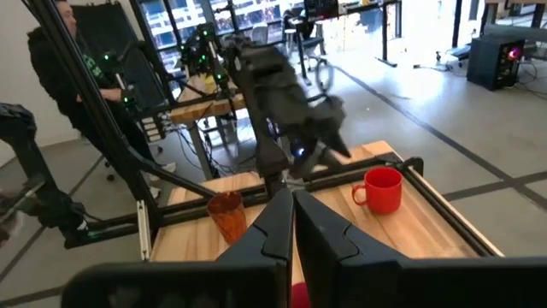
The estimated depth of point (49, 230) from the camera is 236.9 centimetres.
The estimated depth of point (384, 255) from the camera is 6.1 centimetres.
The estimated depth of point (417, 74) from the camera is 396.2 centimetres.
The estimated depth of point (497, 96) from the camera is 297.1 centimetres.
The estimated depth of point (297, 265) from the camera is 61.0 centimetres.
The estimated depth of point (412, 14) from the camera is 453.3 centimetres.
